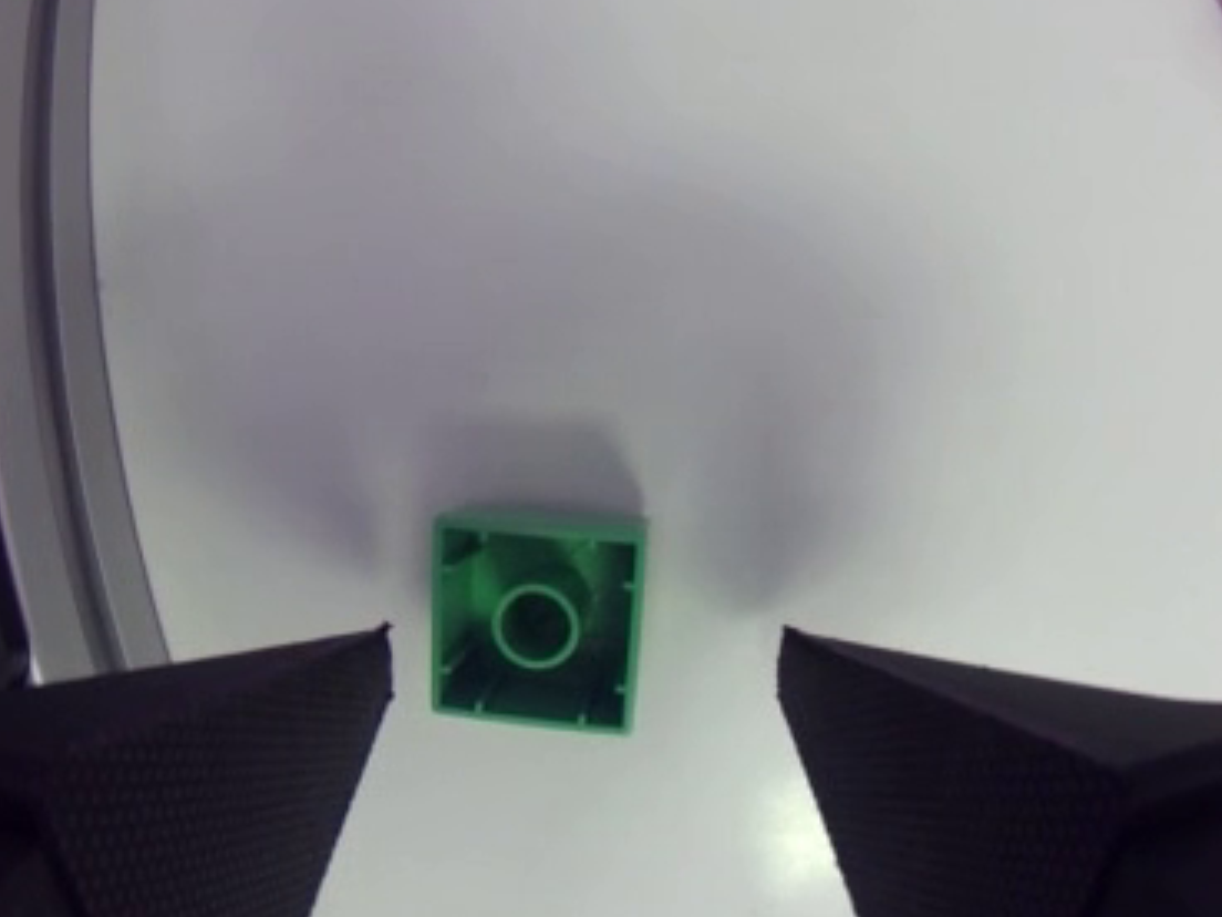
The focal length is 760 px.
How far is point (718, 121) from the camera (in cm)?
12.5
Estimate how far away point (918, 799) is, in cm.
6.8
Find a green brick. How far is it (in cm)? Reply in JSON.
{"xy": [539, 573], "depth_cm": 12.3}
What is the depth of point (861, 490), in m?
0.126
